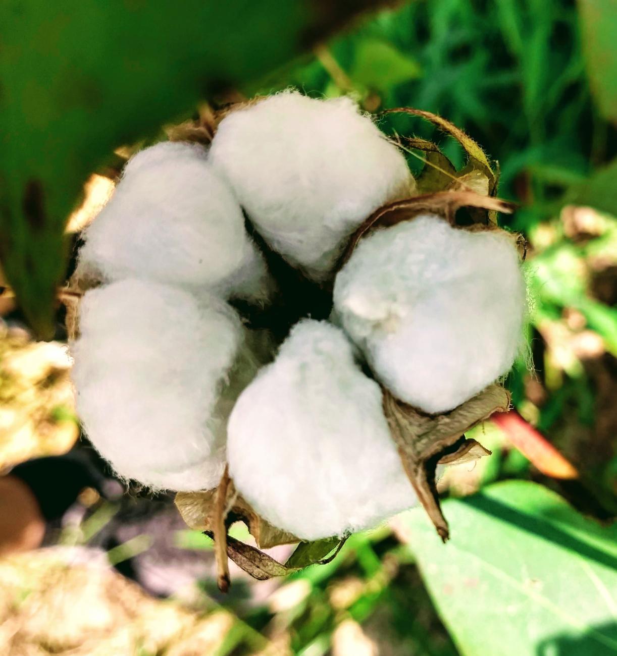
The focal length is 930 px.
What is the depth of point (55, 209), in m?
0.10
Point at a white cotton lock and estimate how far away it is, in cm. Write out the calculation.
Pixel: (315, 440)
Edges: (292, 330), (339, 535)
Span in the image = √((339 - 292)² + (535 - 330)²) = 210 px
Actual span ≈ 3.1 cm
Depth = focal length × actual span / span in the image = 930 × 3.1 / 210 = 13.7 cm
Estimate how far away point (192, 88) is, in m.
0.09
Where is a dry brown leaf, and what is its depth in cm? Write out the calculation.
Pixel: (439, 441)
Edges: (412, 484), (494, 384)
Span in the image = √((494 - 412)² + (484 - 384)²) = 129 px
Actual span ≈ 1.9 cm
Depth = focal length × actual span / span in the image = 930 × 1.9 / 129 = 13.7 cm
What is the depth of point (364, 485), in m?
0.14
